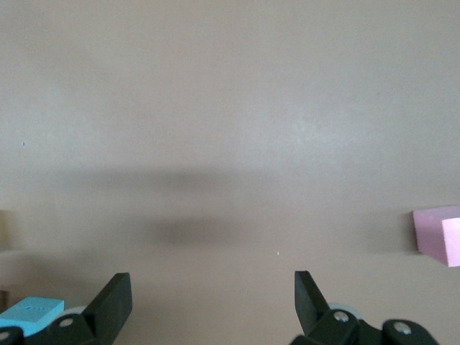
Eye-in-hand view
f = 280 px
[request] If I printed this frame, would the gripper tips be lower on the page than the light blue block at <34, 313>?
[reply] no
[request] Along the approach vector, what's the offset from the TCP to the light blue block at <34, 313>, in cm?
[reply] 21.4cm
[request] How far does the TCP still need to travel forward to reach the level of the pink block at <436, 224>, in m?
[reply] 0.175m
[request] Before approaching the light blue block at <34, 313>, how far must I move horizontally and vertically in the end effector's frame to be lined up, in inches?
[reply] left 10.6in; down 6.5in
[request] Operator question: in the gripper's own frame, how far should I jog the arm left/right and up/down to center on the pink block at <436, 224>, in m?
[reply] right 0.267m; down 0.024m
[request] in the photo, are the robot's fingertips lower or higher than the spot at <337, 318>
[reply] higher
